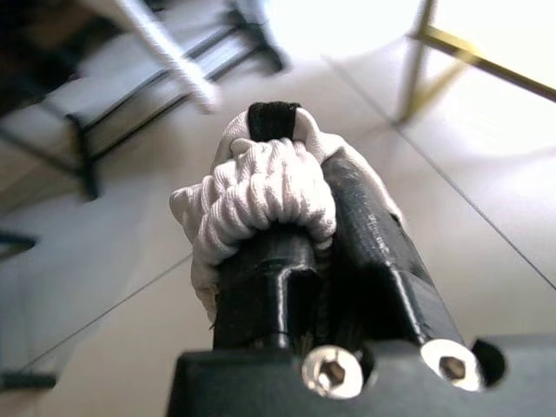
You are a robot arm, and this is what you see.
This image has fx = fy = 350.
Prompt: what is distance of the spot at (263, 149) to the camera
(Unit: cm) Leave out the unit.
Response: 7.7

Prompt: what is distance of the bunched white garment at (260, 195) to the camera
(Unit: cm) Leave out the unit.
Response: 6.4

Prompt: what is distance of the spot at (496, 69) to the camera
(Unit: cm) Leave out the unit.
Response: 86.4

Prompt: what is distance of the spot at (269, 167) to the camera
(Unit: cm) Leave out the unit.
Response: 7.1

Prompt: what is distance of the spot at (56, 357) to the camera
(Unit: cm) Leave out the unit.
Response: 92.2

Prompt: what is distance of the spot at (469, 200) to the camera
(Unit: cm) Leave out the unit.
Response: 76.9

